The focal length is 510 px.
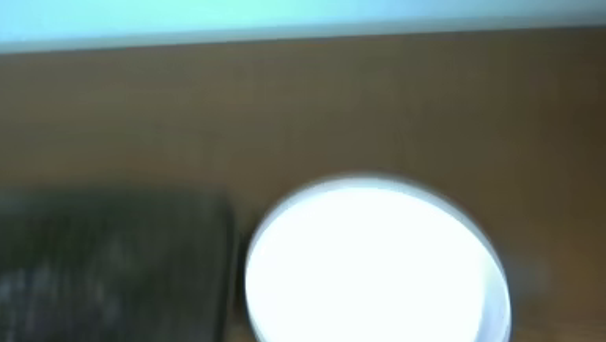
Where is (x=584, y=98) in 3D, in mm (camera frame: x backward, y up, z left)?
(-589, 74, -290)

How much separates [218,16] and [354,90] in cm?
20.9

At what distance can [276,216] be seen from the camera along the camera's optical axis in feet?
1.533

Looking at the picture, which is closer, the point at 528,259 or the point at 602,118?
the point at 528,259

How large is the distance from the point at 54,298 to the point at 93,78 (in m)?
0.327

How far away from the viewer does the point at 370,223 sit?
0.443m

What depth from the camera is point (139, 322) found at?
1.259 feet

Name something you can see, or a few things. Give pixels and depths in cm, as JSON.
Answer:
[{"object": "plates", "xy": [369, 297], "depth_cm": 40.1}]

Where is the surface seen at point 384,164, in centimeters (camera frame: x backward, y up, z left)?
(-51.6, 0.5, -7.7)

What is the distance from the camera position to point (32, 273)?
41.1 cm

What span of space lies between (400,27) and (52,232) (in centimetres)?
49.0

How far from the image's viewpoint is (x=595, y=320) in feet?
1.321

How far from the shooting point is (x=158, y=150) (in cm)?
53.0

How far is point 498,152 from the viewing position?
529mm

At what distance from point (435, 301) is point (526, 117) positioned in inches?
10.15

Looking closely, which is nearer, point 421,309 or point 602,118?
point 421,309

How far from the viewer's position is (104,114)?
0.575 metres
